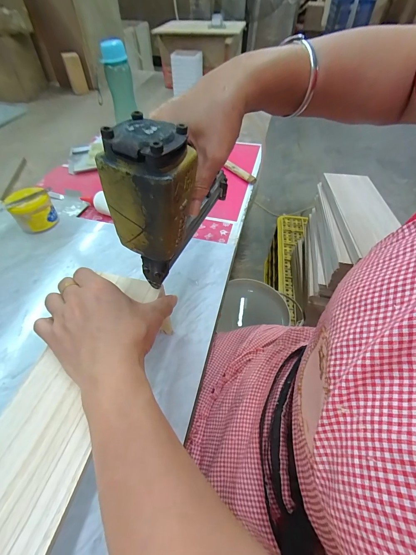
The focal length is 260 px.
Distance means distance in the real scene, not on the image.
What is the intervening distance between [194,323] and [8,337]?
0.283m

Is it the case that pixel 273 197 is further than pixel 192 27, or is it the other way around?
pixel 273 197

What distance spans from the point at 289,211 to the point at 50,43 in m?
1.491

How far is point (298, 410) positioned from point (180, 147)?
0.245m

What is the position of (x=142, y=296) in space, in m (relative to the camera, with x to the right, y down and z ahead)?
(-0.076, 0.022, 0.302)

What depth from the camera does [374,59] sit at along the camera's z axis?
0.249 m

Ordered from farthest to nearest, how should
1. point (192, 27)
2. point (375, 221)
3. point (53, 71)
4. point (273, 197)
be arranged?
point (273, 197) > point (53, 71) > point (192, 27) > point (375, 221)

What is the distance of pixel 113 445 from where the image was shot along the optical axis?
16.1 centimetres

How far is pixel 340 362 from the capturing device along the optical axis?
174 millimetres

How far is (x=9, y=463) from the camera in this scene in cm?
20.0

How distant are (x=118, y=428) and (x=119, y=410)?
0.036ft

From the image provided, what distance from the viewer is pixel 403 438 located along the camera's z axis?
0.121m

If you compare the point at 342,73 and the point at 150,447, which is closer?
the point at 150,447

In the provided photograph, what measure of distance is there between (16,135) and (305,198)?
1.865 metres

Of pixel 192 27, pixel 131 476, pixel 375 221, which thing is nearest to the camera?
pixel 131 476

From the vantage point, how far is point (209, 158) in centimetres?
23.4

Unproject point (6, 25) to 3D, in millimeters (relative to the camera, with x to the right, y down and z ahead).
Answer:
(-744, -931, 958)

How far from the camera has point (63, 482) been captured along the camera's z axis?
19.3 cm

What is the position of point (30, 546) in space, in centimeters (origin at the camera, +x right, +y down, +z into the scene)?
(-11.7, 17.7, 17.1)

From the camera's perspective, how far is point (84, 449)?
0.208m

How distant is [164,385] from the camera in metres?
0.349

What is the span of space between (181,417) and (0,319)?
0.329 metres

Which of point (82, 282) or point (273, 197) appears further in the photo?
point (273, 197)
